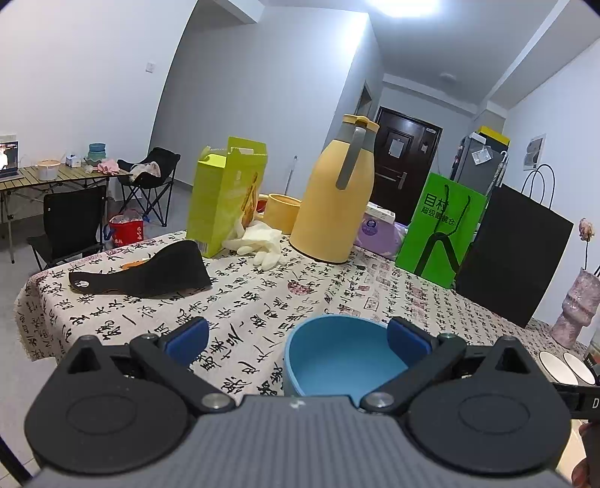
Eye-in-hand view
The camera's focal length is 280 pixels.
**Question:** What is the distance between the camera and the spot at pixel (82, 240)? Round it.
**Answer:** 42 inches

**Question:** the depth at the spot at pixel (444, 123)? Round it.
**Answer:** 162 inches

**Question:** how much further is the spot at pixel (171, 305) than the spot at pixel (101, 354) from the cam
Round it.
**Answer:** 10 inches

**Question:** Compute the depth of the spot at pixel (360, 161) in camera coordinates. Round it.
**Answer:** 21 inches

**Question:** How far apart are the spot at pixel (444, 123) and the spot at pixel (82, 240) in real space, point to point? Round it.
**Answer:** 205 inches

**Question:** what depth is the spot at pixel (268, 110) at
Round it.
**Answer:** 116 inches

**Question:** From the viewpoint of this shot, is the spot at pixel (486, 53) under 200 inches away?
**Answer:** Yes

